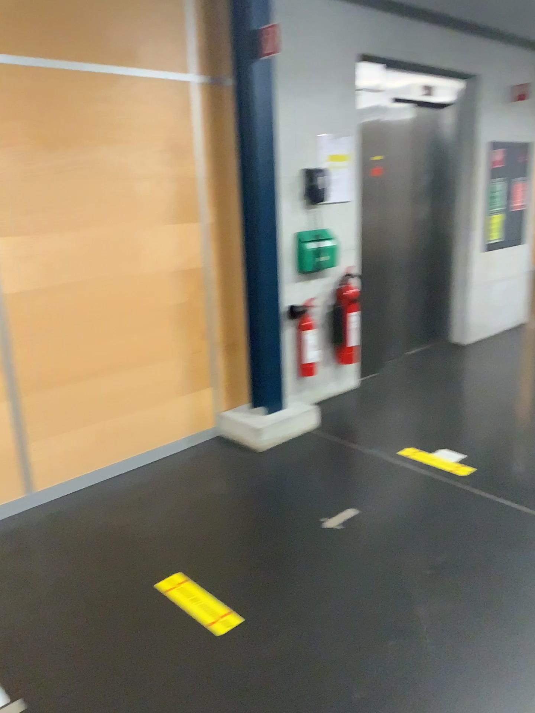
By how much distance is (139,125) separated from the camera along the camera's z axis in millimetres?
3021

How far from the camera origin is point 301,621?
6.86ft

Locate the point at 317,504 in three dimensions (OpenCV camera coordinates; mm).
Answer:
(247, 748, 2859)

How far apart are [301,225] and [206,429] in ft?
4.70

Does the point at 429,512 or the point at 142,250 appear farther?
the point at 142,250

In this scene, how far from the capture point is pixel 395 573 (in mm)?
2332

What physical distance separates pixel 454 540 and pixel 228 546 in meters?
0.96

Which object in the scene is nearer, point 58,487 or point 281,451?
point 58,487

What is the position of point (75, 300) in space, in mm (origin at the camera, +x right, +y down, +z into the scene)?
(-945, -237, 2941)

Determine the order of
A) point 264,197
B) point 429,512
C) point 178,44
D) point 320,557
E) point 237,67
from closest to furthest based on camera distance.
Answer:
point 320,557, point 429,512, point 178,44, point 237,67, point 264,197

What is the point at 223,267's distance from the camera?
343cm

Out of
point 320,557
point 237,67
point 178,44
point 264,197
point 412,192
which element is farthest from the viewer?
point 412,192

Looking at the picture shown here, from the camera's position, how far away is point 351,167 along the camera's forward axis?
4.10m

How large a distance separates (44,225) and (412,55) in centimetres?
275

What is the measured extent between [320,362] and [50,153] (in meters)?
2.23

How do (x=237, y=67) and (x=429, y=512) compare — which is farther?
(x=237, y=67)

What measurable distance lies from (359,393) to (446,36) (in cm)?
258

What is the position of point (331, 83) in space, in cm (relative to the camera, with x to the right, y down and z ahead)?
(41, -167, 374)

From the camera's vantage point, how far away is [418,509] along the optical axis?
2.78m

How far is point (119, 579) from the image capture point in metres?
2.37

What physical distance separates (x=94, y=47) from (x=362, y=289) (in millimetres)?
2306

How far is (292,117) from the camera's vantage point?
11.9 feet

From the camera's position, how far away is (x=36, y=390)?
288cm
